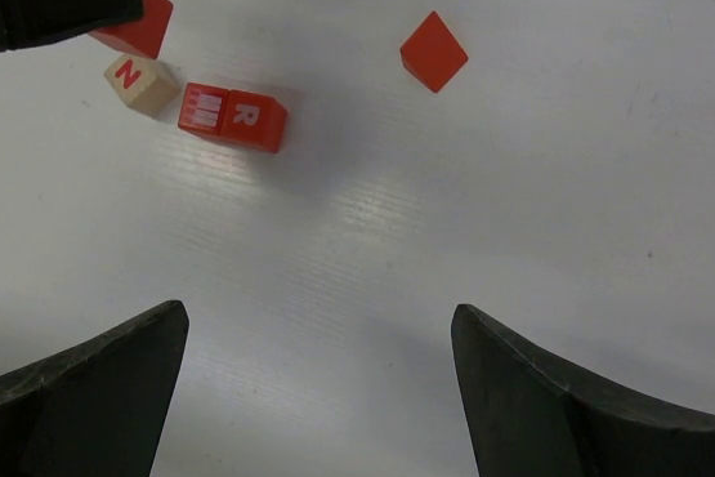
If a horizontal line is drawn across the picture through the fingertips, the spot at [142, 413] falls below it.
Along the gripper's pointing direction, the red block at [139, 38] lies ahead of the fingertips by 146 mm.
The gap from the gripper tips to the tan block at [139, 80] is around 248 mm.
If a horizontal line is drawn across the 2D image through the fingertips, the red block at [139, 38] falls above it.
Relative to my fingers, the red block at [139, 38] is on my left.
